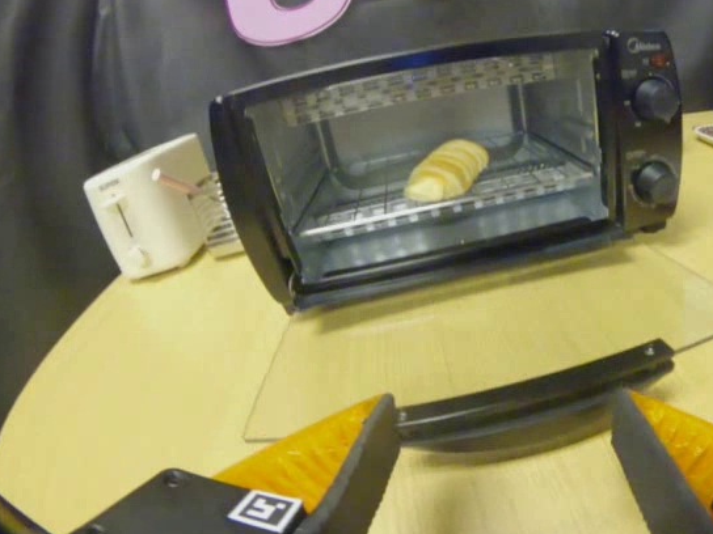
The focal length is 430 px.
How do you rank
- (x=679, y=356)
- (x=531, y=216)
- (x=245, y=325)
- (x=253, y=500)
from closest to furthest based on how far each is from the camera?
(x=253, y=500), (x=679, y=356), (x=531, y=216), (x=245, y=325)

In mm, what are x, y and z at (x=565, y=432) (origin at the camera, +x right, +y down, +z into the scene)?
(96, 98, 181)

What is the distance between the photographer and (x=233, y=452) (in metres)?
0.24

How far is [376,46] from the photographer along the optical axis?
68.0 centimetres

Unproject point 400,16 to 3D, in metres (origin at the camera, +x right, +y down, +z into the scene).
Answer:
(0.041, -0.505, 0.643)

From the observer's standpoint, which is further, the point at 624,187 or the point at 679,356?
the point at 624,187

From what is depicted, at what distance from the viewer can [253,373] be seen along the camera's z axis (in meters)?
0.31

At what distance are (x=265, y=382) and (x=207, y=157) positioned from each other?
67.8 cm

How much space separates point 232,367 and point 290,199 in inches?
6.03

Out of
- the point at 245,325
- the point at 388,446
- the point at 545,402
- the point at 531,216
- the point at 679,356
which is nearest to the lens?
the point at 388,446

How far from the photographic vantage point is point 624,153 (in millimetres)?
254

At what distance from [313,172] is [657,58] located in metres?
0.31

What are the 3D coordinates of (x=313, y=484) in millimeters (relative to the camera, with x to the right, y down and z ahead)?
(-16, 63, 97)

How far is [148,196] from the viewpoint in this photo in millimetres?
481

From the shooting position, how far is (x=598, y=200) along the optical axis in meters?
0.29

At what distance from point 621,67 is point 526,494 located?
30.7cm

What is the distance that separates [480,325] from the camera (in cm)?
28.0

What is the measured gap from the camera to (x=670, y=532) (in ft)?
0.20

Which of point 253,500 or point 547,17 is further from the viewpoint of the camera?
point 547,17

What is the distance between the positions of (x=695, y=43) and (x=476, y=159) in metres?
0.75

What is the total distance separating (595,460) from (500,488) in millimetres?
49

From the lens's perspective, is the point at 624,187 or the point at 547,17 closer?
the point at 624,187

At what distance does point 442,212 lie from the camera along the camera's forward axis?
30.8 cm
